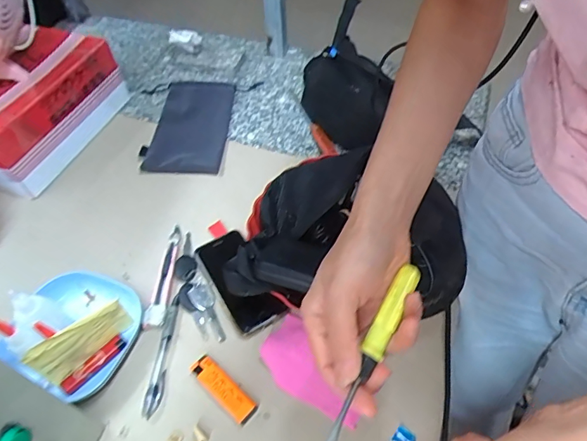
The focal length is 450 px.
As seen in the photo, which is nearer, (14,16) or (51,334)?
(51,334)

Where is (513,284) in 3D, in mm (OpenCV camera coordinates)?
(232, 67, 475)

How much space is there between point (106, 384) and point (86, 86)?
45.6 centimetres

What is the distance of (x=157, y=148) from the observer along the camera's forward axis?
0.708m

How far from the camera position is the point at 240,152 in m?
0.699

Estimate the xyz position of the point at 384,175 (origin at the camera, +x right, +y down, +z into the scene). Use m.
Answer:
(0.066, -0.033, 0.328)

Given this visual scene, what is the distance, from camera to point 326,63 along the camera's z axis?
28.38 inches

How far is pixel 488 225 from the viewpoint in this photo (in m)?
0.449

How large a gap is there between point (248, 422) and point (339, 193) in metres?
0.272

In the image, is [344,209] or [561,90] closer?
[561,90]

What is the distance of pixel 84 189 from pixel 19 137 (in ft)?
0.372

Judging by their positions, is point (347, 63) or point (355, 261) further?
point (347, 63)

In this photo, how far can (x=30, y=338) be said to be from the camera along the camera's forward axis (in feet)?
1.555

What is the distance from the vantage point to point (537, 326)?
49.9 cm

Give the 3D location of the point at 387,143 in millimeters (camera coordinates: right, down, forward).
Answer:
(73, -60, 350)

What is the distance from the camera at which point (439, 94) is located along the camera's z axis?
354 millimetres

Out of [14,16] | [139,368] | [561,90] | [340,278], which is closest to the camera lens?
[340,278]

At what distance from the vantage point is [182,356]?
1.641ft

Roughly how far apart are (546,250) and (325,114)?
39.4 centimetres

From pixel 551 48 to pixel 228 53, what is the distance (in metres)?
0.594

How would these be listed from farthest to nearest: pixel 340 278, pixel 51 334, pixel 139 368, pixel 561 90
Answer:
pixel 139 368 → pixel 51 334 → pixel 561 90 → pixel 340 278

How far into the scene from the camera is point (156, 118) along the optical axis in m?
0.757

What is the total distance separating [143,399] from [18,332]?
5.71 inches
